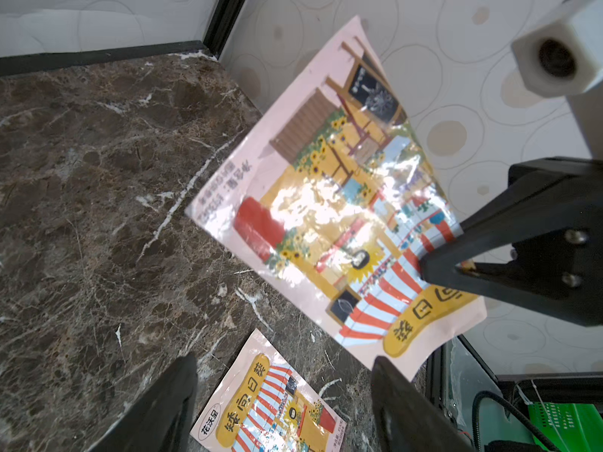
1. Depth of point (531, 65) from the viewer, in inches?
The z-distance from the camera to point (531, 65) is 5.2 inches.
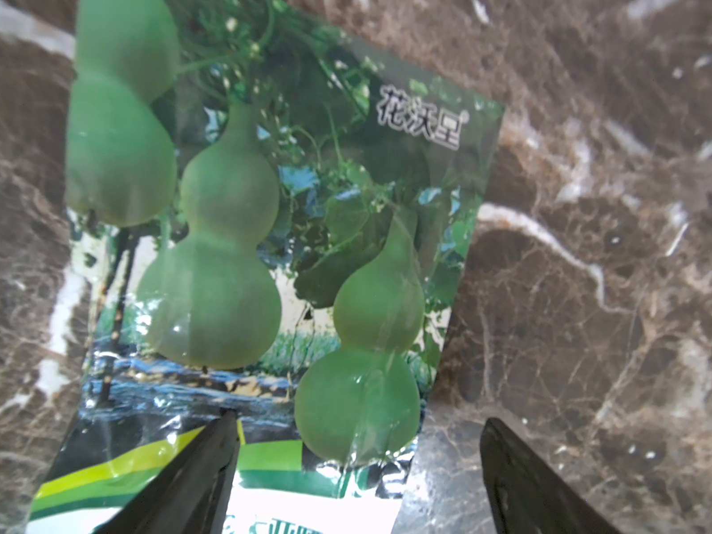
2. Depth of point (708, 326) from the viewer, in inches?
The z-distance from the camera to point (708, 326) is 4.5 inches.
